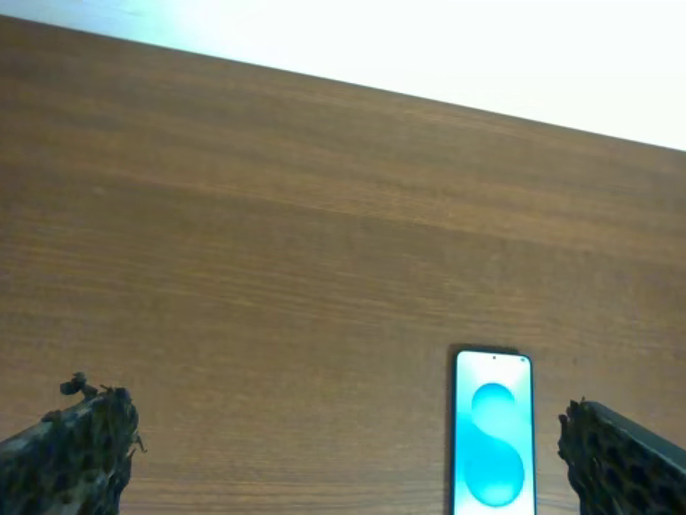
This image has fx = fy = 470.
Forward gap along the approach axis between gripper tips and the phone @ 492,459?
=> 21.8 centimeters
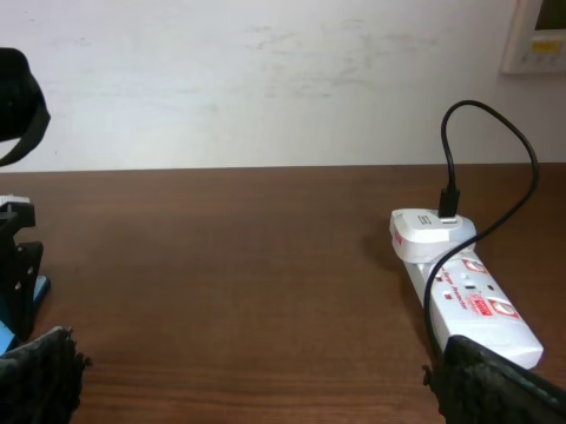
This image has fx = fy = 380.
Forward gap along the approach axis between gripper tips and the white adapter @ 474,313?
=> 16.5 centimeters
